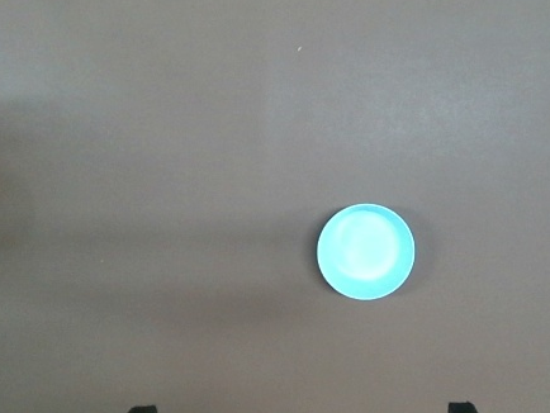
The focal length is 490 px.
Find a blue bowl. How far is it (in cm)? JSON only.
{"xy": [365, 250], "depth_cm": 63.1}
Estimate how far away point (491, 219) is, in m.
0.63
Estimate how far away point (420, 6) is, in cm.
59.2
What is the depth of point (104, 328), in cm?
65.7
